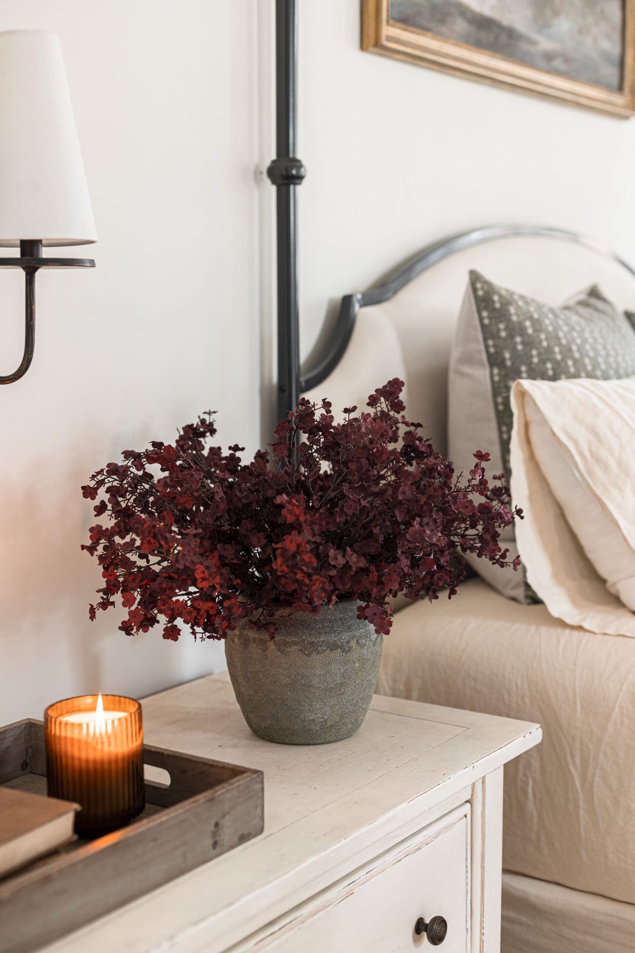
Not the length, the width: how wide is the amber ribbed candle jar @ x=95, y=760, in m?

0.08 m

real length of the amber ribbed candle jar @ x=95, y=760, in m?

0.12 m

Work out how long the burgundy flower arrangement @ x=291, y=523 is. Measure in m.

0.42 m

